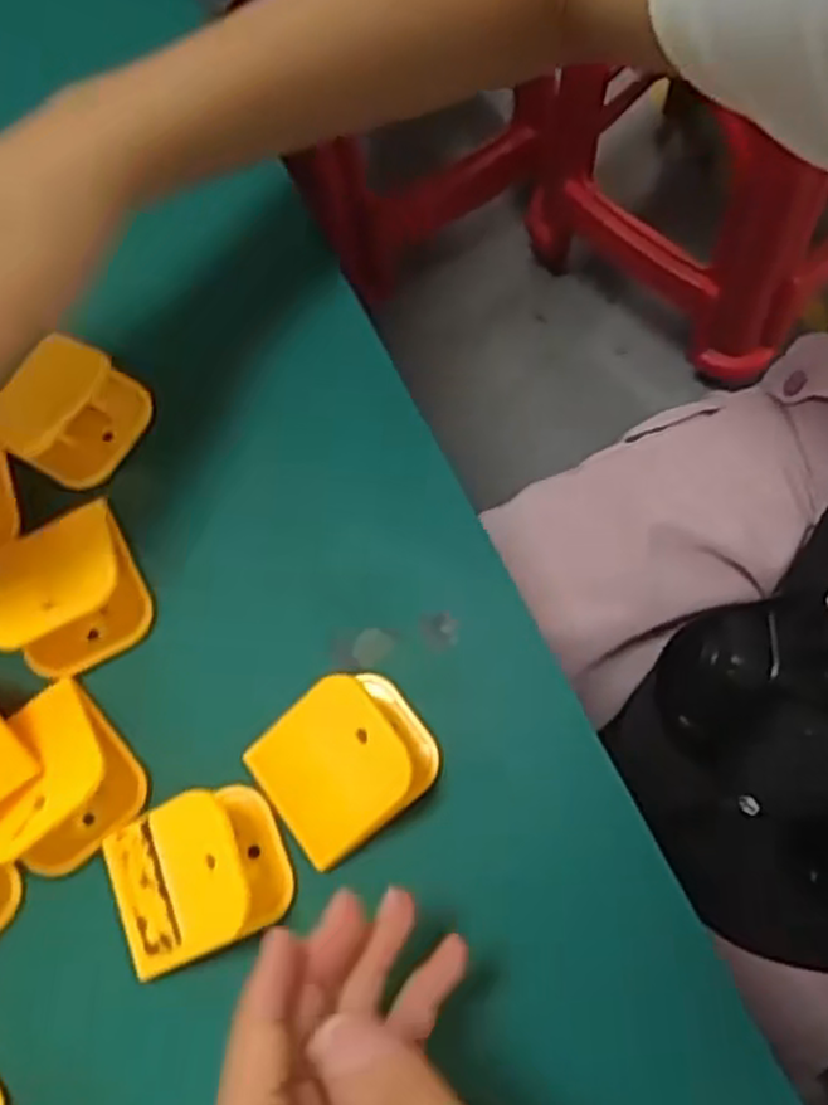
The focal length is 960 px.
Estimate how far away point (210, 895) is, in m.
0.301
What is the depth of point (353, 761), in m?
0.309
